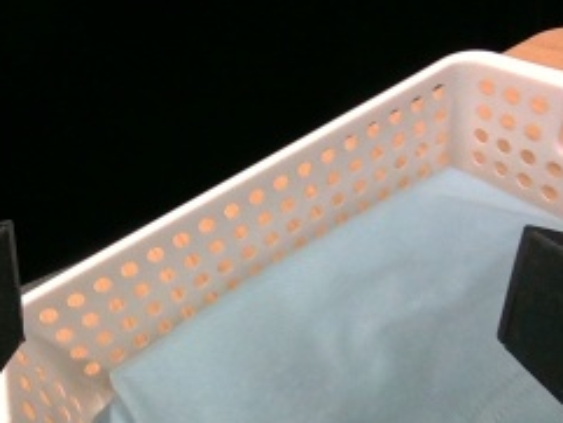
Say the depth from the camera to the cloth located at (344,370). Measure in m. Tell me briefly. Depth: 0.22m.
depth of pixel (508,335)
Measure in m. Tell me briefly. Around 0.10m.
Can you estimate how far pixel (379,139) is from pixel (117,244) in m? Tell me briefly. Around 0.15m.
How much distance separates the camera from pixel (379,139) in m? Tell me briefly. Roughly 0.30m.
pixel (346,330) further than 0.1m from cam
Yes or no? Yes
